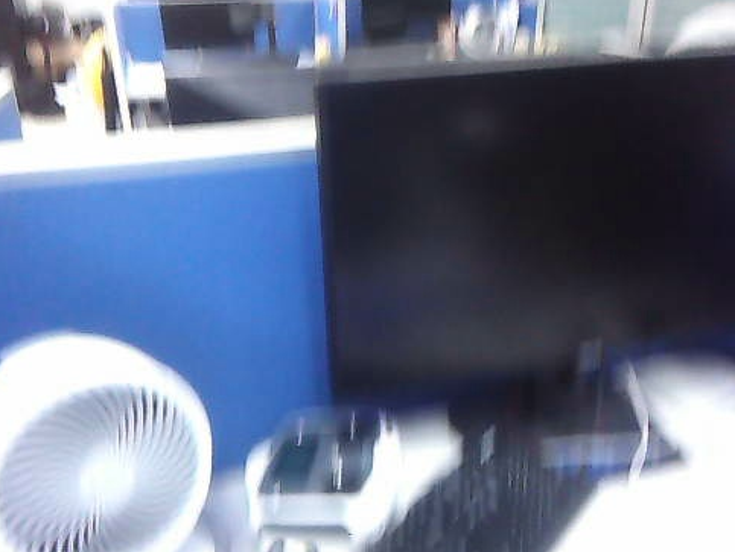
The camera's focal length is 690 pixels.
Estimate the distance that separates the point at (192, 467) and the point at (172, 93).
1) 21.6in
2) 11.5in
1)
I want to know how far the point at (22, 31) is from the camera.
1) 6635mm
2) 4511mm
2)
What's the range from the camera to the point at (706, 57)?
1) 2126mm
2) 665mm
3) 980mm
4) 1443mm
2)
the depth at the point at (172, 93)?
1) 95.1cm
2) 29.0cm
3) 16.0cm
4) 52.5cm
1)
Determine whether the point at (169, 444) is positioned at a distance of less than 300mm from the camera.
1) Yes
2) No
2)
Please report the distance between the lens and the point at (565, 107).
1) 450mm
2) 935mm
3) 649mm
3)
